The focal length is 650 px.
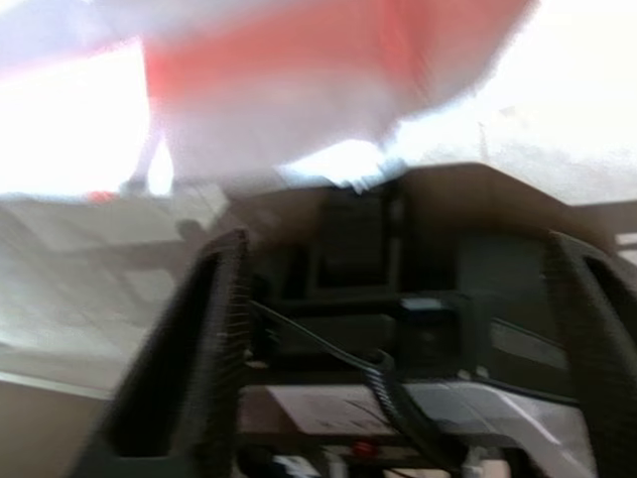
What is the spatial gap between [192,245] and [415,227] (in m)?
0.278

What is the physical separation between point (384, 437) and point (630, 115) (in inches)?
13.73

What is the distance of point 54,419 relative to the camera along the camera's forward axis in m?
1.217

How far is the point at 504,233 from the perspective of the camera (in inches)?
27.13

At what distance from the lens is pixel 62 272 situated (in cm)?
88.7

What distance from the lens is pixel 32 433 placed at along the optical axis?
3.940 feet

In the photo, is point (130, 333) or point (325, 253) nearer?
point (325, 253)

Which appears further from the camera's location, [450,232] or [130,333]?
[130,333]

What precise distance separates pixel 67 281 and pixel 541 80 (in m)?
0.668

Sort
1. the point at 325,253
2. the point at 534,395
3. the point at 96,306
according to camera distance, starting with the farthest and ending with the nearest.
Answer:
the point at 96,306 > the point at 325,253 > the point at 534,395

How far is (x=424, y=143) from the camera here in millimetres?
628

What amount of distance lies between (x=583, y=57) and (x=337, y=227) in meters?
0.249

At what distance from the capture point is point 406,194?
0.675 metres

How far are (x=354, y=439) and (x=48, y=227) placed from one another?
46.9 cm

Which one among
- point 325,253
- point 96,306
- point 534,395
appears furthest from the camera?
point 96,306

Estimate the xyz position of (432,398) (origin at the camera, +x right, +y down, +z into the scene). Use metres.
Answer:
(0.085, 0.120, 0.479)

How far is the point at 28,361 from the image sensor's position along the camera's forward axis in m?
1.138

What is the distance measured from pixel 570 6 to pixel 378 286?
26.3 cm

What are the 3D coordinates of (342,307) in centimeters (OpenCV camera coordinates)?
(1.9, 5.6, 53.2)

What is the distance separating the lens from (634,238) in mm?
673

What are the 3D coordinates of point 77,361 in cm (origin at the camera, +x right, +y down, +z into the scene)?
(-40.7, 20.7, 110.2)

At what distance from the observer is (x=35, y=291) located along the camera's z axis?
0.943m
